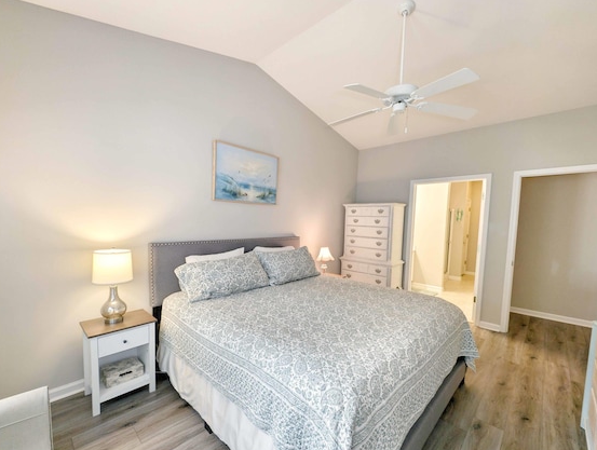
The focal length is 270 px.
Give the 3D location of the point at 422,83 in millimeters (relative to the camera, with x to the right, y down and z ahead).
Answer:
(1287, -1467, 2956)

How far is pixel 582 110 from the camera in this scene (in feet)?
10.1

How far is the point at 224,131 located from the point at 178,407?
2540mm

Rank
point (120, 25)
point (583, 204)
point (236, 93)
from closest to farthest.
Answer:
point (120, 25)
point (236, 93)
point (583, 204)

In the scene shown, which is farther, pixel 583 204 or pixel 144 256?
pixel 583 204

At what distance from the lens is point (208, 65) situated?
2.74m

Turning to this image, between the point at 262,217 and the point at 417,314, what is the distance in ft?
6.79

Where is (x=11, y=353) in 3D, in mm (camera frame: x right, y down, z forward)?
(-1988, 890, 1758)

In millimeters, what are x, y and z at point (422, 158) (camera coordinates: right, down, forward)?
(1845, -987, 4177)

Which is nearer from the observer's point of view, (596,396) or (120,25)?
(596,396)

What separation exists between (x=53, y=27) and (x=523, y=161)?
4.69 m

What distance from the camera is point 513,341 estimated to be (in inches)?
127

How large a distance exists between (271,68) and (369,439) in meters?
3.44

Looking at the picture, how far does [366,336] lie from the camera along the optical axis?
1.52 metres

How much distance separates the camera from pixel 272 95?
3.37 meters

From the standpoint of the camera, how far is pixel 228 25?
2337 mm

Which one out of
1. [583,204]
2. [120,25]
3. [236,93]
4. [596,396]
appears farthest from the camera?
[583,204]

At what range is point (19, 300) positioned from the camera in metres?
1.78

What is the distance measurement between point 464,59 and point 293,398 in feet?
10.2

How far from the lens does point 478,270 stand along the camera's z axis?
368 cm

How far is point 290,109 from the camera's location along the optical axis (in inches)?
143

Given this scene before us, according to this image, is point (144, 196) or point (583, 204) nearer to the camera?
point (144, 196)

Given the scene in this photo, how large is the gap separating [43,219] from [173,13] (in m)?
1.80
